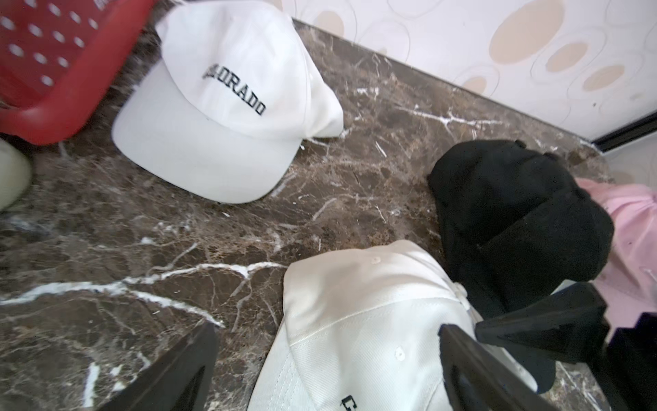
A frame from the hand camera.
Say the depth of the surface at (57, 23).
Roughly 18.1 centimeters

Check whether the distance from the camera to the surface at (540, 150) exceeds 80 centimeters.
No

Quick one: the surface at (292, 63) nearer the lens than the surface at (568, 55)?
Yes

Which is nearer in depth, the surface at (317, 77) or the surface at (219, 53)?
The surface at (219, 53)

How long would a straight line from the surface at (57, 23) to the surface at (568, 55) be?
Roughly 73.9 centimeters

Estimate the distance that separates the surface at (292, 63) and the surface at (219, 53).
Roughly 7.5 centimeters

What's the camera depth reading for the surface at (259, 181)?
Roughly 25.1 centimeters

